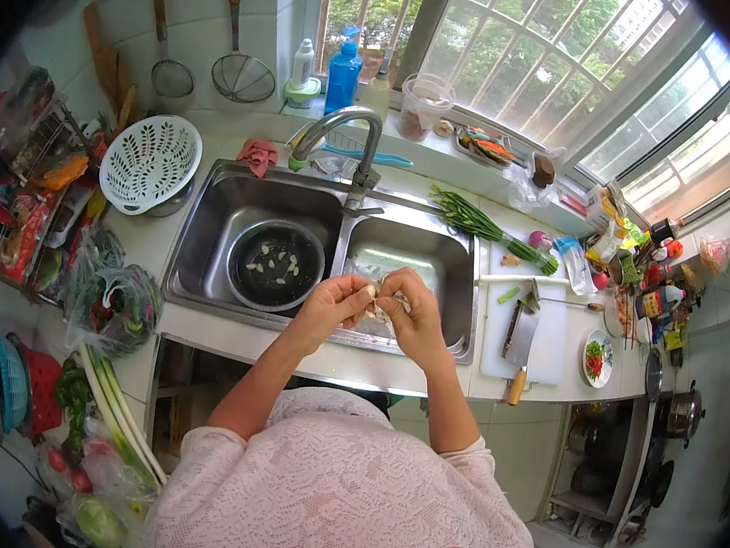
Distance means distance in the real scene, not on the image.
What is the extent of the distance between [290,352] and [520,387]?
23.01 inches

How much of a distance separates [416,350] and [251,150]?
2.194 ft

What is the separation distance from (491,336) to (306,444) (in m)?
0.545

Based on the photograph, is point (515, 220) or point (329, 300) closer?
point (329, 300)

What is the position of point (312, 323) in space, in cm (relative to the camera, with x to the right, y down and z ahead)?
(-6.2, 5.7, 32.0)

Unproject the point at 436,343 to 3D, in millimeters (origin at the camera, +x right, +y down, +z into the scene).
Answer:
(85, 82, 318)

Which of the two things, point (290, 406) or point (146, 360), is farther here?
point (146, 360)

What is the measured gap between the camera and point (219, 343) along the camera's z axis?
0.532 metres

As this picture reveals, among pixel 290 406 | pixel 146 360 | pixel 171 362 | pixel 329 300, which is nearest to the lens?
pixel 329 300

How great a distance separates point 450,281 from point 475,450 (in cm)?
55.4

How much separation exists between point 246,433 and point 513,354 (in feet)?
2.049

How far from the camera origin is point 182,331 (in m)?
0.527

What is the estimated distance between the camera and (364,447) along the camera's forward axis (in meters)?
0.281

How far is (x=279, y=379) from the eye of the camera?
328 mm

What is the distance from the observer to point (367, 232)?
2.632 feet

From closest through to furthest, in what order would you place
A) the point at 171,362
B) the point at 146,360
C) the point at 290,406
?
the point at 290,406, the point at 146,360, the point at 171,362

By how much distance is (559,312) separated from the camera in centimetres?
69.8

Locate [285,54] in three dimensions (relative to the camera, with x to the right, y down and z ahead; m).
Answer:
(-0.190, -0.534, 0.507)

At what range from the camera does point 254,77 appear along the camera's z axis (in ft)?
1.558

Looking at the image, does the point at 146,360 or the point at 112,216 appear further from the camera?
the point at 112,216

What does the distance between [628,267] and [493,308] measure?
774 mm

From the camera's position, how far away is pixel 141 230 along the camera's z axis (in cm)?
57.2

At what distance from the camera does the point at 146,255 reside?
0.562 meters
